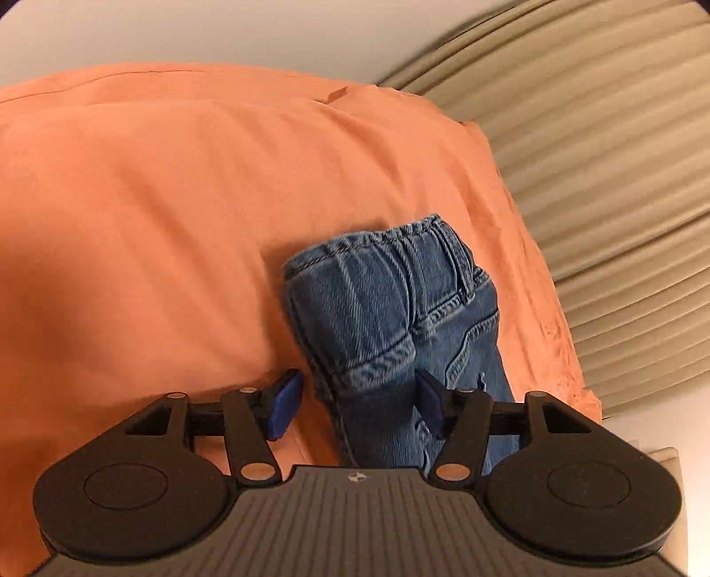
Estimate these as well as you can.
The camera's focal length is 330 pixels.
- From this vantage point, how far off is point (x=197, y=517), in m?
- Around 0.044 m.
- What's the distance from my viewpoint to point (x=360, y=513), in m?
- Around 0.050 m.
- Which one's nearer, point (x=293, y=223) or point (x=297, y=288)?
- Point (x=297, y=288).
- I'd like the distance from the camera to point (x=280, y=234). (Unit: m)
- Around 0.146 m.
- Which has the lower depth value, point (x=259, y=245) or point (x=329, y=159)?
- Point (x=259, y=245).
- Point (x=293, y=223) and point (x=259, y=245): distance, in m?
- Around 0.024 m.
